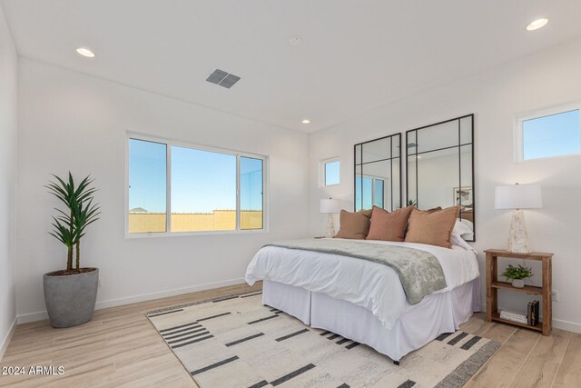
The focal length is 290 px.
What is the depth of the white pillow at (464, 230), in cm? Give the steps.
Edges: (453, 229), (472, 229)
Actual span ≈ 21.7 cm
Span in the image = 472 − 453 = 19 px
Depth = focal length × actual span ÷ span in the image = 290 × 21.7 ÷ 19 = 331.2 cm
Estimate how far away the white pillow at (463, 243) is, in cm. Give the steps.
Edges: (452, 230), (475, 254)
Actual span ≈ 35.4 cm
Span in the image = √((475 − 452)² + (254 − 230)²) = 33 px
Depth = focal length × actual span ÷ span in the image = 290 × 35.4 ÷ 33 = 311.1 cm
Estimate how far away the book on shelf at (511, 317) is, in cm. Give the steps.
Edges: (499, 312), (527, 319)
Actual span ≈ 27.6 cm
Span in the image = √((527 − 499)² + (319 − 312)²) = 29 px
Depth = focal length × actual span ÷ span in the image = 290 × 27.6 ÷ 29 = 276.0 cm
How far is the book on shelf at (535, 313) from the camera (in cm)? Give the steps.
Edges: (534, 300), (534, 326)
Actual span ≈ 24.0 cm
Span in the image = 326 − 300 = 26 px
Depth = focal length × actual span ÷ span in the image = 290 × 24.0 ÷ 26 = 267.7 cm
